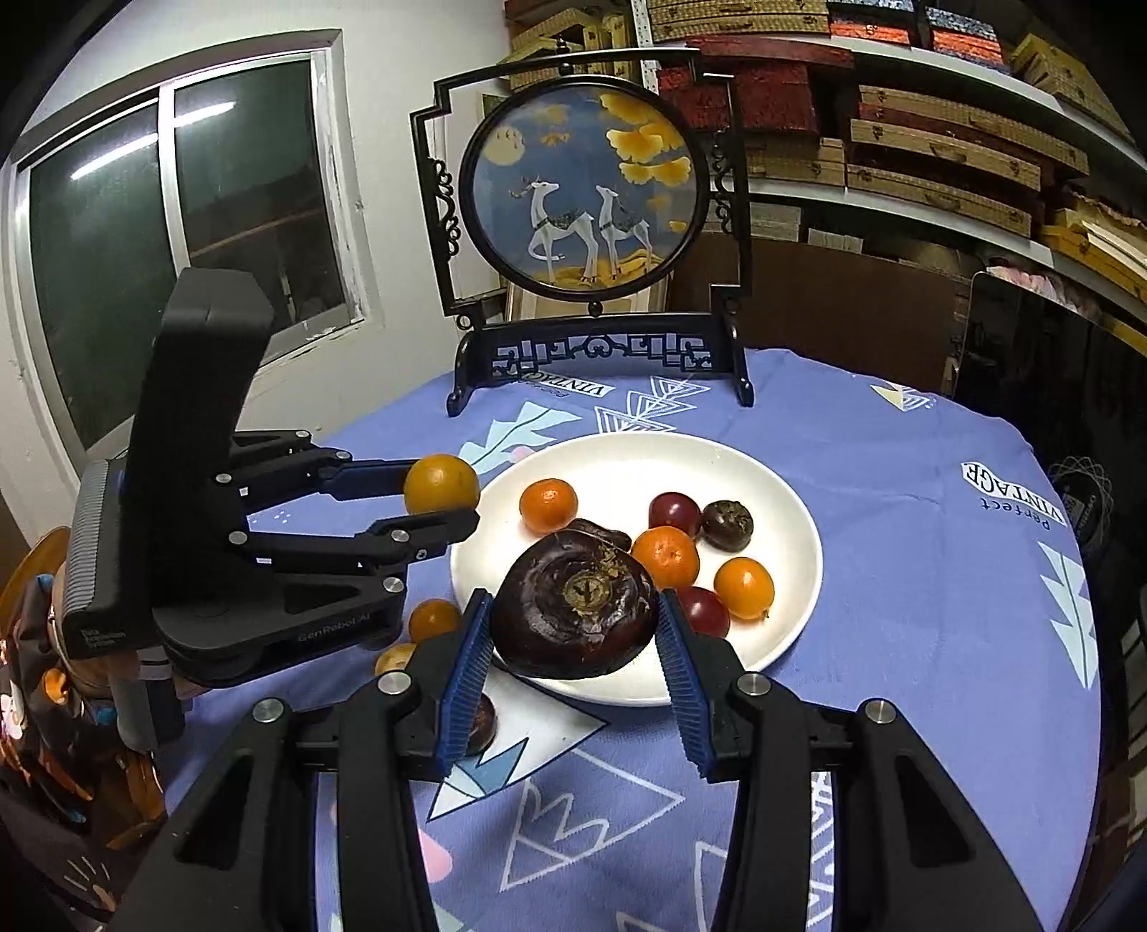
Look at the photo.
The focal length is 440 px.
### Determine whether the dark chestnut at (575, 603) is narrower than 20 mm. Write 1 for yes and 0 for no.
0

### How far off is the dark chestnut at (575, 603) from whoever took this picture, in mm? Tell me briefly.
The dark chestnut at (575, 603) sits 110 mm from the camera.

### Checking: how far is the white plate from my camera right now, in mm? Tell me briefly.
Relative to the camera, the white plate sits at a depth of 388 mm.

